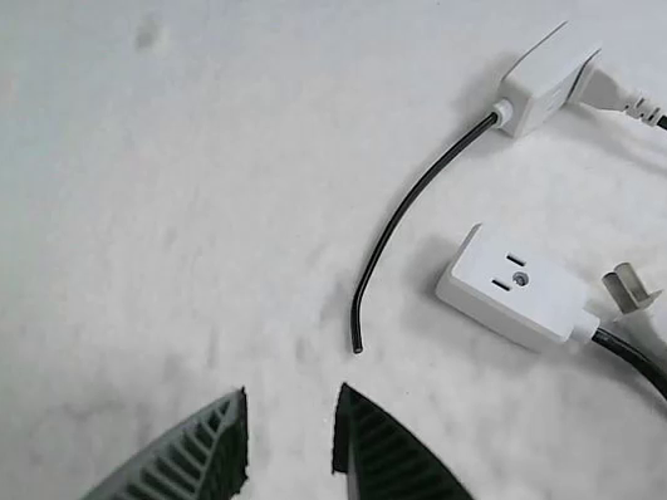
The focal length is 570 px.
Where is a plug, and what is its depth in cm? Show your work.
Location: (496, 282)
Edge pixels: (455, 257), (592, 336)
Apparent span = sqrt((592 - 455)^2 + (336 - 257)^2) = 158 px
True span: about 5.6 cm
Distance = focal length * true span / apparent span = 570 * 5.6 / 158 = 20.2 cm
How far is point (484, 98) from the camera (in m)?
0.275
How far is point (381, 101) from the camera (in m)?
0.279
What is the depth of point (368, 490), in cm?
9.8
